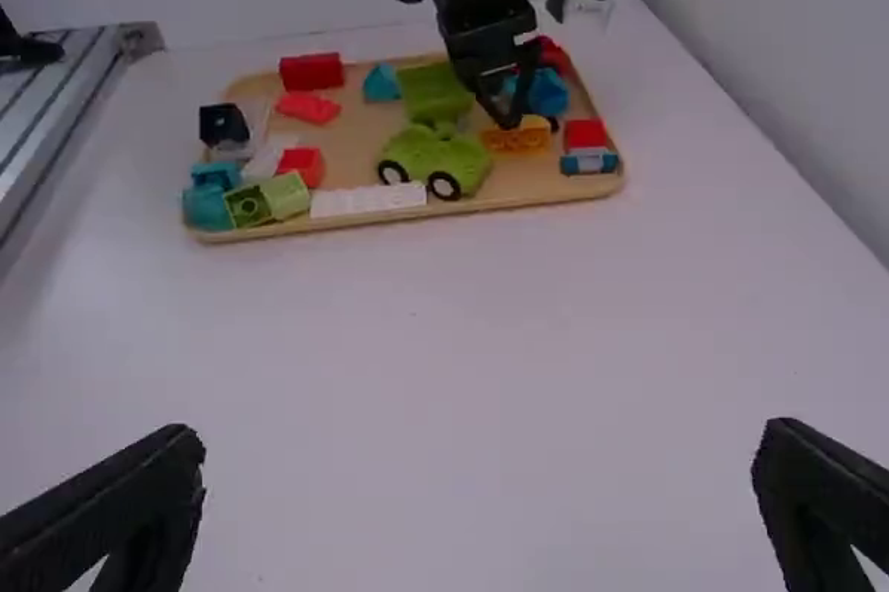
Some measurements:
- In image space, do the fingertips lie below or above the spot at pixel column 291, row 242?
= below
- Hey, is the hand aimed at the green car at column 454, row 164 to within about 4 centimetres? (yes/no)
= no
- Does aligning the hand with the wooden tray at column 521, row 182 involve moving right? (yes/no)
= yes
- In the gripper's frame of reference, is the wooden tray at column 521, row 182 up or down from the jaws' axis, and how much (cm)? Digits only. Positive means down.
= 10.2
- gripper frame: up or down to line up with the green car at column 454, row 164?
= down
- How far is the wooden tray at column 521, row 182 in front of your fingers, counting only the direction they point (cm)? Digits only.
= 40.9
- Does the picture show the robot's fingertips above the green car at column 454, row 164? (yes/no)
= no
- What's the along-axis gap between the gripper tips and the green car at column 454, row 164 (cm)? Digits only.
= 39.6
